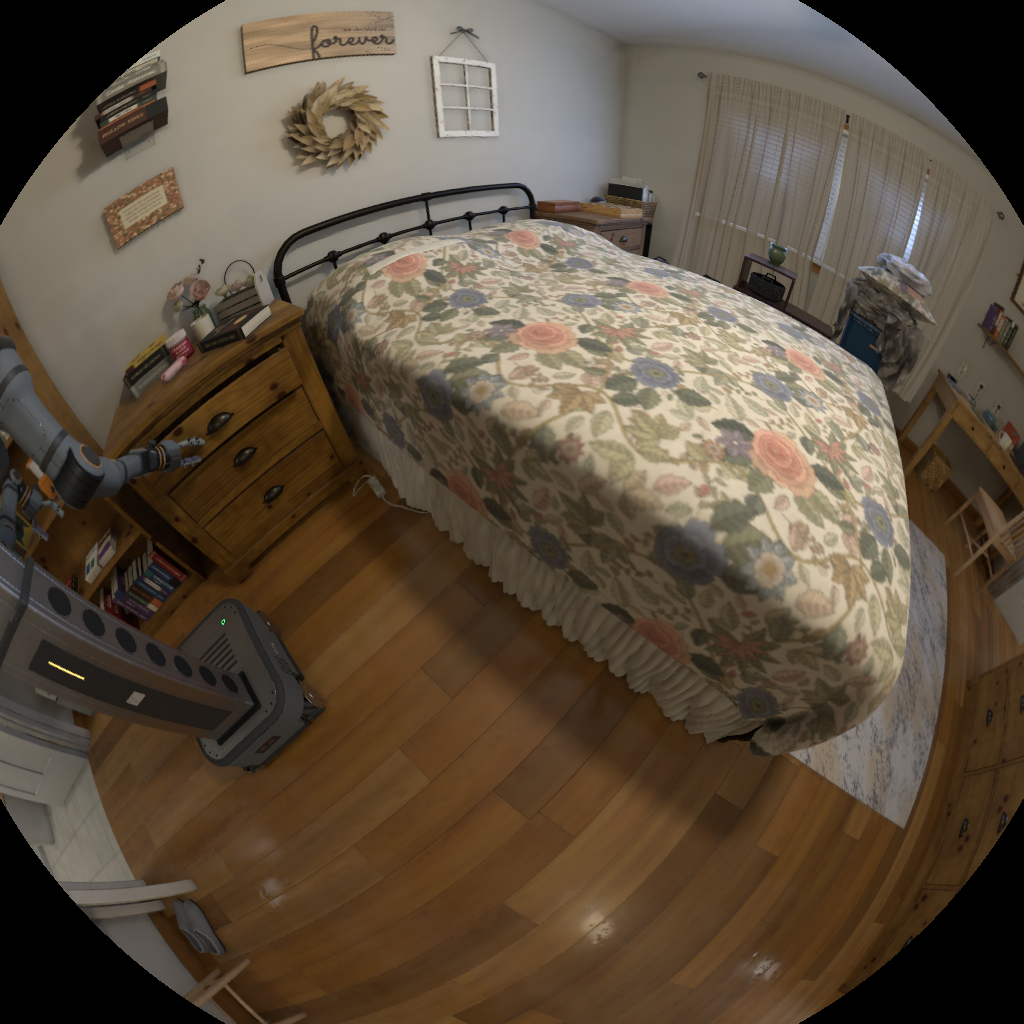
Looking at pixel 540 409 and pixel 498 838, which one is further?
pixel 498 838

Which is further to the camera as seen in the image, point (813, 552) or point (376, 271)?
point (376, 271)

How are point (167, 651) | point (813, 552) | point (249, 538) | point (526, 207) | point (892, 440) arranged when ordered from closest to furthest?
point (813, 552) < point (167, 651) < point (892, 440) < point (249, 538) < point (526, 207)

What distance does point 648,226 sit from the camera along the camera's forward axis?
2.103 m

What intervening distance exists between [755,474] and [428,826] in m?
1.195

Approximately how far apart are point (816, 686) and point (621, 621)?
0.484m

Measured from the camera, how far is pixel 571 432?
1.967 ft

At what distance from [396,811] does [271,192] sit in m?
2.169

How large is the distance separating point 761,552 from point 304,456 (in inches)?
54.31

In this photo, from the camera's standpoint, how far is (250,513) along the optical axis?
42.00 inches

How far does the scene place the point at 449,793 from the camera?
0.775 meters

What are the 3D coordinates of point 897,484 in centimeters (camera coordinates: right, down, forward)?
(100.9, -7.2, 52.4)

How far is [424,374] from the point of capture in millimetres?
757

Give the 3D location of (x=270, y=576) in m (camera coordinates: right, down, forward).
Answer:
(-0.978, 0.261, 1.185)

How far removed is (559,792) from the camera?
2.530 ft

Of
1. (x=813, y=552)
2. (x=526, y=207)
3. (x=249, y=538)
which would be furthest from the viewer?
(x=526, y=207)

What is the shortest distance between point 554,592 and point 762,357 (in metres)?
0.923

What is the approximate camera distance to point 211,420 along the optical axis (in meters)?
0.741

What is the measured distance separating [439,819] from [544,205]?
2.930 m

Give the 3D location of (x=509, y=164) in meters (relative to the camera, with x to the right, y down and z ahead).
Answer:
(-0.014, -1.991, 1.328)

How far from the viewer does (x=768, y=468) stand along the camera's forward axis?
1.767ft

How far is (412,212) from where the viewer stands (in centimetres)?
122.0
